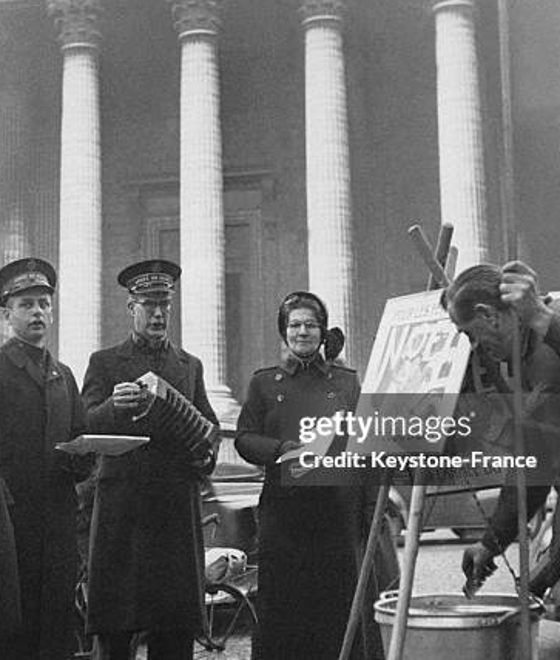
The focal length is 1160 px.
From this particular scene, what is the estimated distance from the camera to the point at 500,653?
153 inches

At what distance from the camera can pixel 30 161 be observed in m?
25.4

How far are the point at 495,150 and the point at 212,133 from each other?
6.02 meters

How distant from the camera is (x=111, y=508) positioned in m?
5.68

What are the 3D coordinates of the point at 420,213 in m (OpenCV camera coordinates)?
(3.00, -2.49, 24.65)

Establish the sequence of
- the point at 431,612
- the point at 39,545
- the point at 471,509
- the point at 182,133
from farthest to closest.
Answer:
the point at 182,133 → the point at 471,509 → the point at 39,545 → the point at 431,612

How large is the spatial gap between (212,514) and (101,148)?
666 inches

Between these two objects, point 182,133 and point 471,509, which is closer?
point 471,509

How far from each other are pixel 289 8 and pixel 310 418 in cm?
1930

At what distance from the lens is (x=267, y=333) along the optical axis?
24867 mm

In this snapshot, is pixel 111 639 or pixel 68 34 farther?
pixel 68 34

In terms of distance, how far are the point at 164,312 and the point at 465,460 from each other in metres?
2.16

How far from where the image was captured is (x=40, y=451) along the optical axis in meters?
5.16

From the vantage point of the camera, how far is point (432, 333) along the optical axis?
4.45m

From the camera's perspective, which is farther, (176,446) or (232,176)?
(232,176)

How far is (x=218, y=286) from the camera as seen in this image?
850 inches

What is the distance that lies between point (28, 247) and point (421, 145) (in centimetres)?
881

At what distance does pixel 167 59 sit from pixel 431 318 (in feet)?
72.8

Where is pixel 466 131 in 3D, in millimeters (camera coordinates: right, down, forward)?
(3380, -3589, 20828)

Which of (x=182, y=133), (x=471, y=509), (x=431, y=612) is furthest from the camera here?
(x=182, y=133)

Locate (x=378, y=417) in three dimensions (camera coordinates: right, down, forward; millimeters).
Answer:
(376, 331, 4424)

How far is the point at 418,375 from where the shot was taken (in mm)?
4368

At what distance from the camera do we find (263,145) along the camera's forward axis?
84.1 ft
